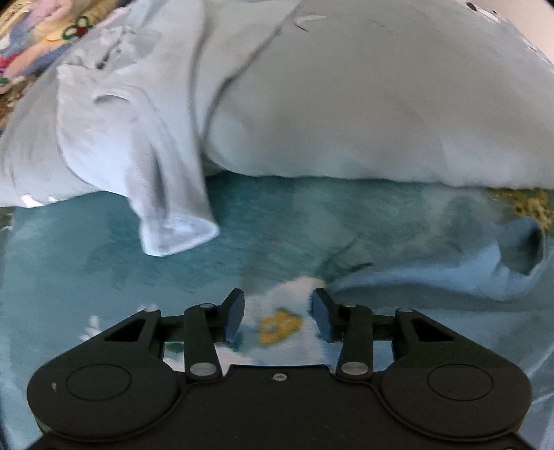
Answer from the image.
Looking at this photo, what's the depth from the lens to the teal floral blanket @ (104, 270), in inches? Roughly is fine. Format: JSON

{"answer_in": 7}

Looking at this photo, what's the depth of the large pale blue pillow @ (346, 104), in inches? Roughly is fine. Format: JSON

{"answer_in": 7}

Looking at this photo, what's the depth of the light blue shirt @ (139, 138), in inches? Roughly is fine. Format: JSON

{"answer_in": 6}

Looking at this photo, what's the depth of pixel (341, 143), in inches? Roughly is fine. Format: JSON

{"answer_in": 7}

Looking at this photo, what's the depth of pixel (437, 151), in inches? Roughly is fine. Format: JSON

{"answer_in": 7}

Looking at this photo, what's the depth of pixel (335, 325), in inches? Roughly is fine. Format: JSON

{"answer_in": 4}

